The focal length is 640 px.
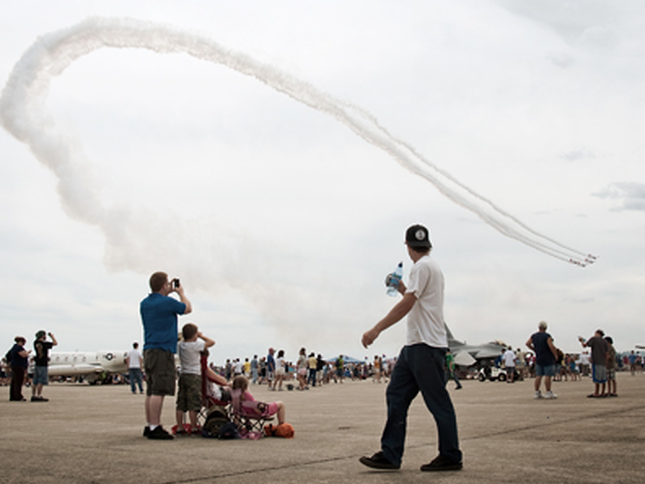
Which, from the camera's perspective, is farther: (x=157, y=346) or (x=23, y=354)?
(x=23, y=354)

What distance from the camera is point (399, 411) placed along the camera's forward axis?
5.14 metres

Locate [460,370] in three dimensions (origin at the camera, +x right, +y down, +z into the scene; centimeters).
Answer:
(872, 818, 4050)

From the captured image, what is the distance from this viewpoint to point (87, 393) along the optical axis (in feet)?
83.3

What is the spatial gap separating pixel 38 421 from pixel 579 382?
27314 millimetres

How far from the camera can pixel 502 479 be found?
440 centimetres

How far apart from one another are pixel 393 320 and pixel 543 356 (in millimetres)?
12790

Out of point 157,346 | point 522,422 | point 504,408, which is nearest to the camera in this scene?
point 157,346

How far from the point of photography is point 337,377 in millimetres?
46225

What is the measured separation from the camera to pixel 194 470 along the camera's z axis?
511cm

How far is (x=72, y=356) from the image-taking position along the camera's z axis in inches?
2214

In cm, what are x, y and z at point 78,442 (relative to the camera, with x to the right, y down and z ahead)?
(-263, 218, 713)

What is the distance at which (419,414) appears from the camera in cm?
1168

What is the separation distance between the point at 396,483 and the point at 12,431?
20.2 feet

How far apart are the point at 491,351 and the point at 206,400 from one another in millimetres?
33213

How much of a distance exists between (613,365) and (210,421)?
1207 cm

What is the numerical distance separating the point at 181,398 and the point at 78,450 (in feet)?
7.59

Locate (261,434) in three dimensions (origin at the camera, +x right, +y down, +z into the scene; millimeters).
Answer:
(-739, 2355, 7932)

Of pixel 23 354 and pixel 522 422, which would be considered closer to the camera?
pixel 522 422

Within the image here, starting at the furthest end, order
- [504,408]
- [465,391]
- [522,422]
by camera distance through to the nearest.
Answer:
[465,391] > [504,408] > [522,422]

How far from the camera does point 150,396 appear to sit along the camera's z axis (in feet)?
25.3

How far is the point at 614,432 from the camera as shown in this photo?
289 inches

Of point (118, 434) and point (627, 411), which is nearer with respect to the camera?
point (118, 434)
